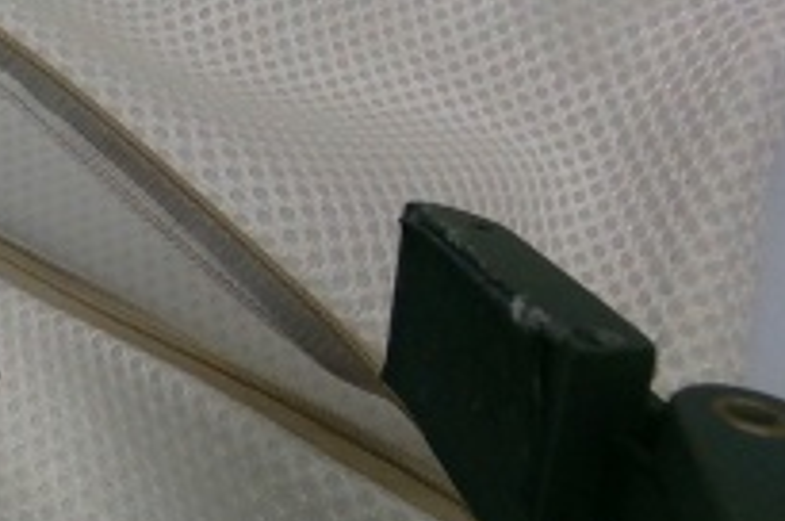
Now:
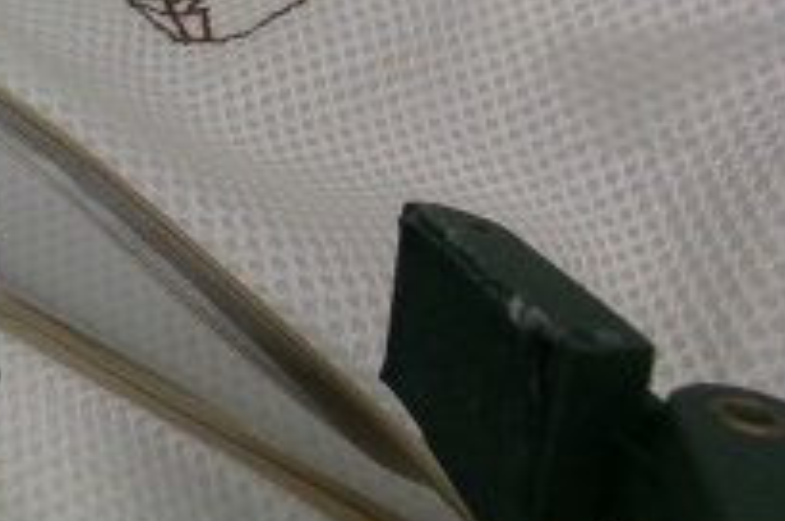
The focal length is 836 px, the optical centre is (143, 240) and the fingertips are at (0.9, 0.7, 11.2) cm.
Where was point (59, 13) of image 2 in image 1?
out of view
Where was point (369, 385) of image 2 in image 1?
[346, 316]
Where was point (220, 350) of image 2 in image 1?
[197, 280]
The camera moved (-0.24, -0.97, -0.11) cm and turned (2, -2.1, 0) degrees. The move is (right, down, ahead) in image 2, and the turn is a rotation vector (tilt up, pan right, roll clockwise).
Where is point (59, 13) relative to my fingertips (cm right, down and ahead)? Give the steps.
In image 1: out of view, so can't triangulate
Depth by eye ≈ 19.0 cm
Right of the camera = (x - centre x) · depth / focal length = (59 - 143) · 19.0 / 836 = -1.9 cm
Down from the camera = (y - centre y) · depth / focal length = (13 - 240) · 19.0 / 836 = -5.2 cm
Offset = (right, down, depth) - fingertips = (-1.9, -5.2, 19.0) - (0.9, 0.7, 11.2) = (-2.8, -5.9, 7.8) cm
Would the fingertips close on that exact spot? no
